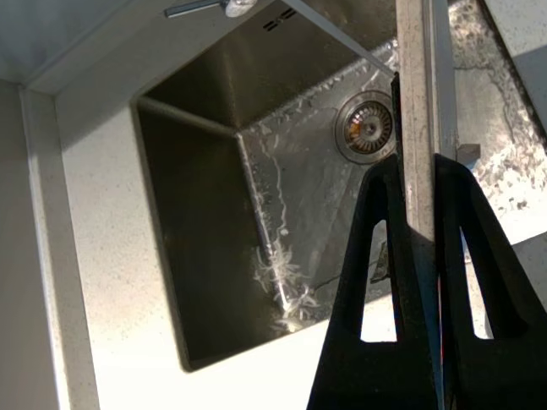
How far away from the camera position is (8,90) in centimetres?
94.6

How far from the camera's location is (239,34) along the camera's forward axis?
0.78 m

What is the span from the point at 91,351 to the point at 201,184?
29.0 centimetres

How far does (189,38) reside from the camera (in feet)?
2.70

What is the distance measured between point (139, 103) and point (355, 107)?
0.34m

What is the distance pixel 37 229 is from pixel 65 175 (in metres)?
0.10

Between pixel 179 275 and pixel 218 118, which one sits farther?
pixel 218 118

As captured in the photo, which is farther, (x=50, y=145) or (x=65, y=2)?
(x=50, y=145)

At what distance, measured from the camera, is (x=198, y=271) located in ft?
2.69

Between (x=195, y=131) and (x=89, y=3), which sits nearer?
(x=89, y=3)

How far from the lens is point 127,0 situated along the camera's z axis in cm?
82.6

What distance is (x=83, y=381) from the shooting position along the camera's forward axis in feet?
2.68

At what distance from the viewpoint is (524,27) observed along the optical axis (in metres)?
0.51

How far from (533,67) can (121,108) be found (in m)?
0.63

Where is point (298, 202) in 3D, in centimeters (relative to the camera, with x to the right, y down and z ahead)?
(4.2, -0.5, 92.1)

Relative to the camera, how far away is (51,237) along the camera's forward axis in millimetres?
876

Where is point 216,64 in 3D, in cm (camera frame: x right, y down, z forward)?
(-8.3, -21.1, 83.2)

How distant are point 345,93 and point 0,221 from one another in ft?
1.80

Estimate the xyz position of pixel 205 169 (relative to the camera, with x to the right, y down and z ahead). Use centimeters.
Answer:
(-10.8, -5.9, 91.9)

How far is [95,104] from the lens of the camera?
36.77 inches

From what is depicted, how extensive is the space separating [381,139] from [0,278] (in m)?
0.57
